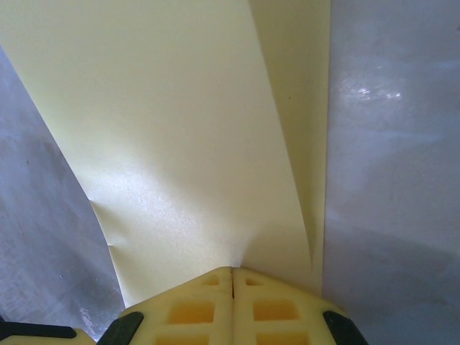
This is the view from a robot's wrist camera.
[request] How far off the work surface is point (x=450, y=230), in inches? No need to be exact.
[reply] 0 inches
